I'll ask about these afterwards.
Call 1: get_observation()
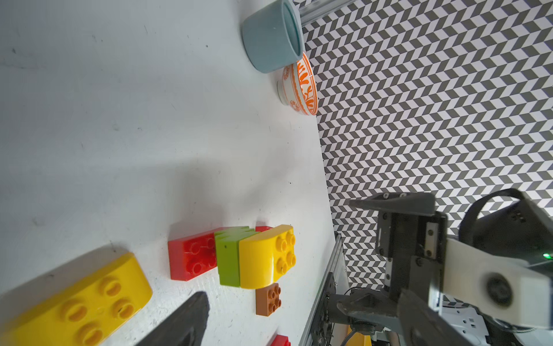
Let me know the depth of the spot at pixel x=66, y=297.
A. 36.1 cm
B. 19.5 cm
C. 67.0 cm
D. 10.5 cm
D.
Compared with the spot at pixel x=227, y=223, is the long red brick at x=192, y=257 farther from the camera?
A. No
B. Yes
A.
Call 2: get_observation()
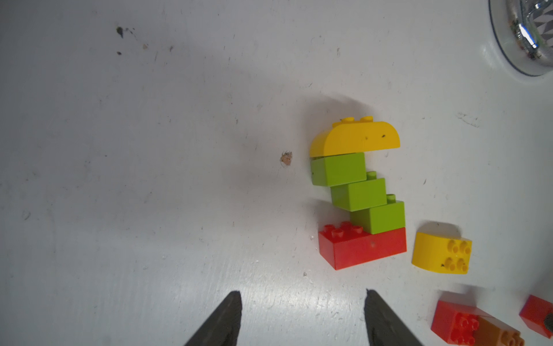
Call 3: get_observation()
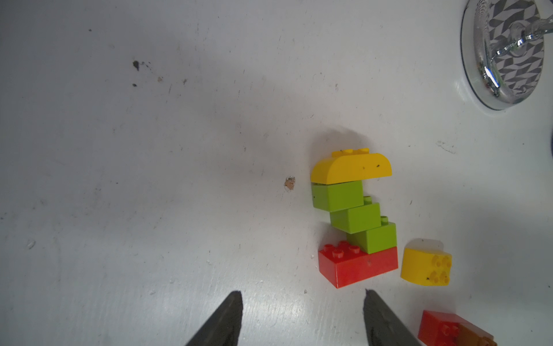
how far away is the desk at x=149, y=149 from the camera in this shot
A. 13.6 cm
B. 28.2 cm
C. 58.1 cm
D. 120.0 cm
A.
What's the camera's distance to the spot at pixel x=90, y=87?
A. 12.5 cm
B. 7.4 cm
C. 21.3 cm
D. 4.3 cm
A.
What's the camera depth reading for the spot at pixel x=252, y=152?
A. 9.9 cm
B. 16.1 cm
B.
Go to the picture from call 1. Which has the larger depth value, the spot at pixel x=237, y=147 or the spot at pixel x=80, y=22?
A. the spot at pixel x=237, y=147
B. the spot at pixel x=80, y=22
A.
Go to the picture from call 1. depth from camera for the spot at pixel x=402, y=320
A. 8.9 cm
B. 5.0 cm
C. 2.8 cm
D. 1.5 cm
A.
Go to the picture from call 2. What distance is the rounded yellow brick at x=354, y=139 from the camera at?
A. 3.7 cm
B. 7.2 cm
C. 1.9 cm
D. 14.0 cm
D.
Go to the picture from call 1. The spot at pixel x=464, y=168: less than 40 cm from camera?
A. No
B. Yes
A.
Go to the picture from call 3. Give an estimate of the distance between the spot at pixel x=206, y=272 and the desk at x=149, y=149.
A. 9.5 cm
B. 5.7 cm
A.
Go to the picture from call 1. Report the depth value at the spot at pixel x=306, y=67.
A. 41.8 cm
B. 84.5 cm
A.
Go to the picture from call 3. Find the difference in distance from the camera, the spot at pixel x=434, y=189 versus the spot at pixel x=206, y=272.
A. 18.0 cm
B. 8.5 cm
B.
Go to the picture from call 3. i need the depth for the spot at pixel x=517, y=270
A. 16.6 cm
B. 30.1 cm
B.
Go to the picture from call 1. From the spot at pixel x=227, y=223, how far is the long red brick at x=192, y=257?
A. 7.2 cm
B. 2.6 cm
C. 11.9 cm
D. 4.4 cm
A.
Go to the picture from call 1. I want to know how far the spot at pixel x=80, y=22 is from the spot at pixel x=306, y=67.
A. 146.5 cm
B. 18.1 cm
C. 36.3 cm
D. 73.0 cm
C.
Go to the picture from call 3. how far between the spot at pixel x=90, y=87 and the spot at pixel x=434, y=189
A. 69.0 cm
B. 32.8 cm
B.
